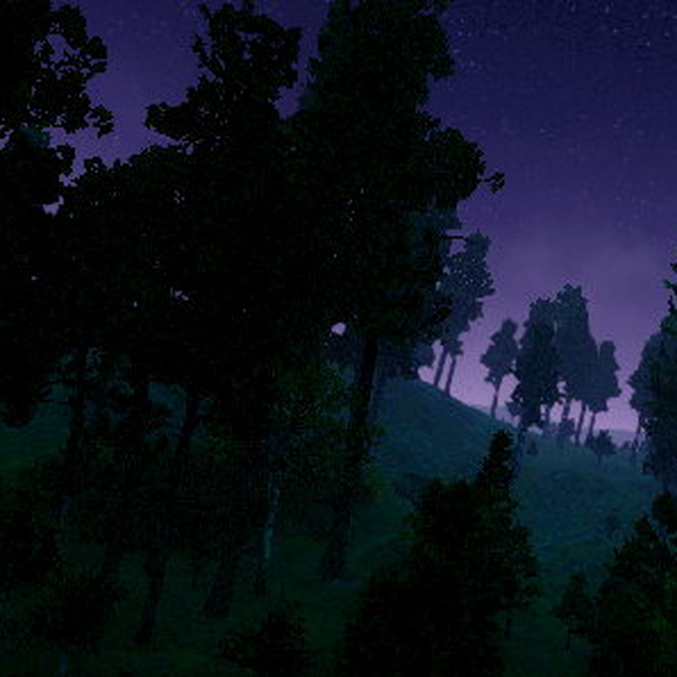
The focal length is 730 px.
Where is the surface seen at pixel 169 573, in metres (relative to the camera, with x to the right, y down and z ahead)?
(-11.82, 16.74, 54.80)

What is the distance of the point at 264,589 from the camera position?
51.4m

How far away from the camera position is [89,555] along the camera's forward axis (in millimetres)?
53455

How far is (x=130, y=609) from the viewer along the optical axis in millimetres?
42495

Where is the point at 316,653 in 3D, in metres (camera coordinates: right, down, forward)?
(-0.99, 16.85, 40.26)

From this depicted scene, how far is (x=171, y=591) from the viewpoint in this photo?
1889 inches

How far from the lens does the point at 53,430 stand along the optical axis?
8102cm

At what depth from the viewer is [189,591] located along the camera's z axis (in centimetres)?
4964

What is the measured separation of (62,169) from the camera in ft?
124

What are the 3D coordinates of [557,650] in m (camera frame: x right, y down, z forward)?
(17.87, 25.29, 58.20)

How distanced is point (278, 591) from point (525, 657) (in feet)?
58.4

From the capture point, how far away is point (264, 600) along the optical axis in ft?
163

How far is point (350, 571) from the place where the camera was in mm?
59924
